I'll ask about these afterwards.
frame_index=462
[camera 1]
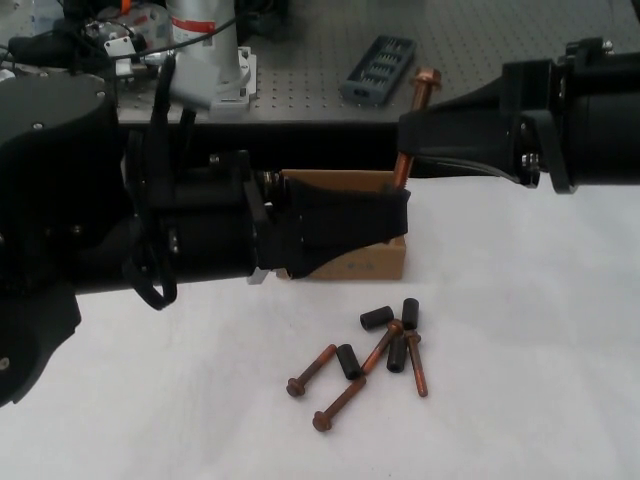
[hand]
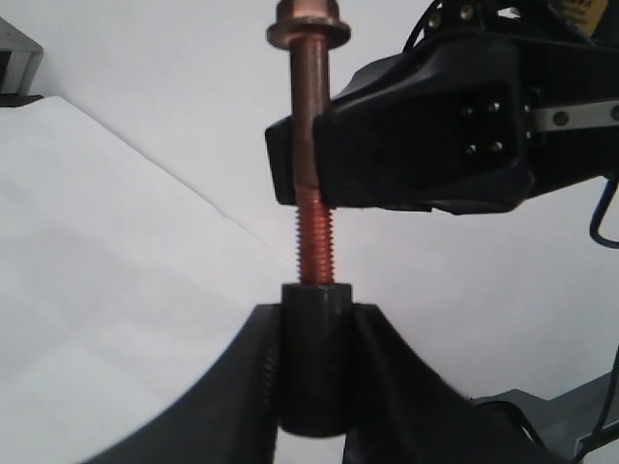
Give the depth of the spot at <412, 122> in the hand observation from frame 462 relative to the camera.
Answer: 133 mm
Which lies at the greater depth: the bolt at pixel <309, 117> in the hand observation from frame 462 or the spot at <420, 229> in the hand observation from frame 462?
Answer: the spot at <420, 229> in the hand observation from frame 462
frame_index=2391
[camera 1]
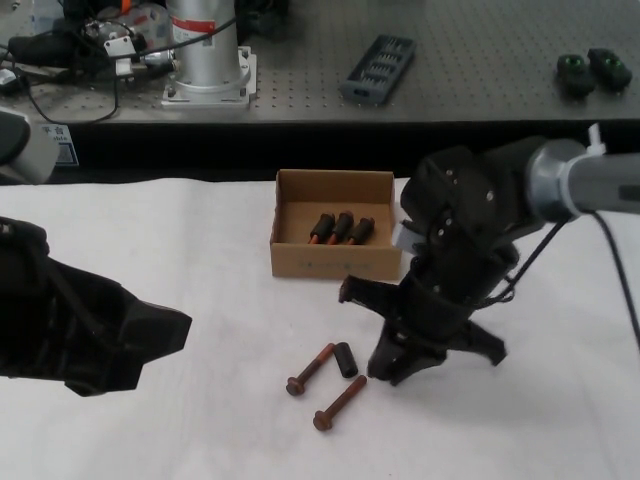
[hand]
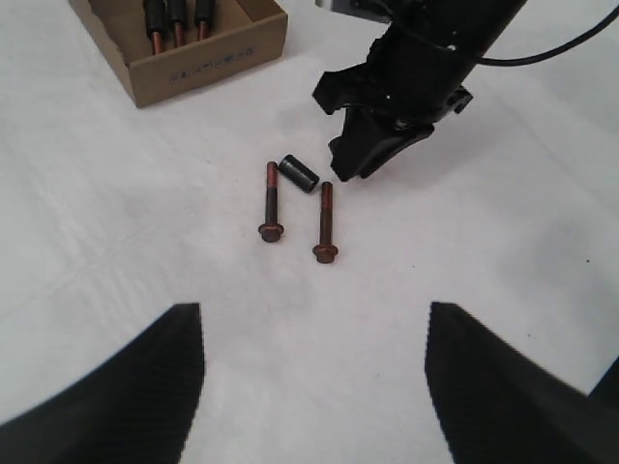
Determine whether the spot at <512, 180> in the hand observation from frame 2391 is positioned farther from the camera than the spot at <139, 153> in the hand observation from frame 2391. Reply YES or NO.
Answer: YES
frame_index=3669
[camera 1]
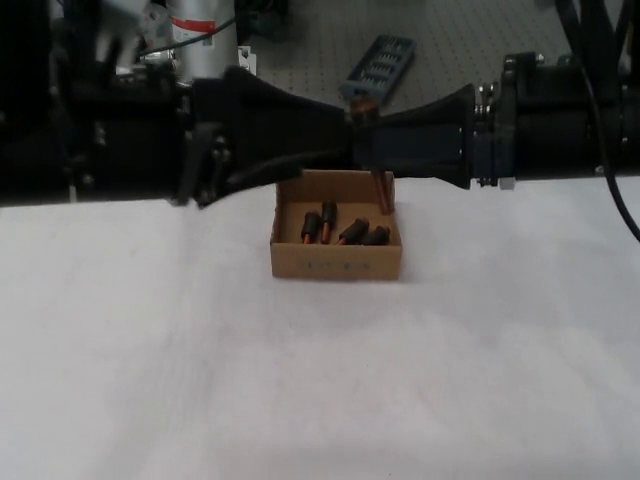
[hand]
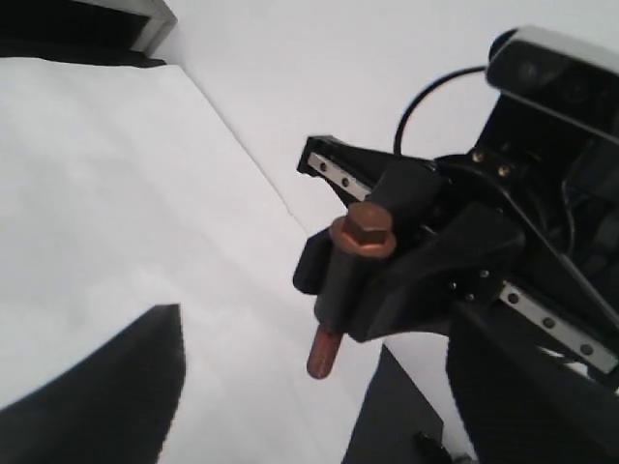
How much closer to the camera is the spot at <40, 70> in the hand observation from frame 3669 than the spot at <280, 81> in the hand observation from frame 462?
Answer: 97 mm
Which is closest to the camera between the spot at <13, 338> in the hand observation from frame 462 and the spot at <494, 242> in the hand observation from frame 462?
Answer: the spot at <13, 338> in the hand observation from frame 462
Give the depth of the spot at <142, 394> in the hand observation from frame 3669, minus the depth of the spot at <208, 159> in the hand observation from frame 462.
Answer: -601 mm
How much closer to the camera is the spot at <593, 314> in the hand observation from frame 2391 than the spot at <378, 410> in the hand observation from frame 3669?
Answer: 249 mm
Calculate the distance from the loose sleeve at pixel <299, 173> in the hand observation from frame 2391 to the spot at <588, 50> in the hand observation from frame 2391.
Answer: 390 mm
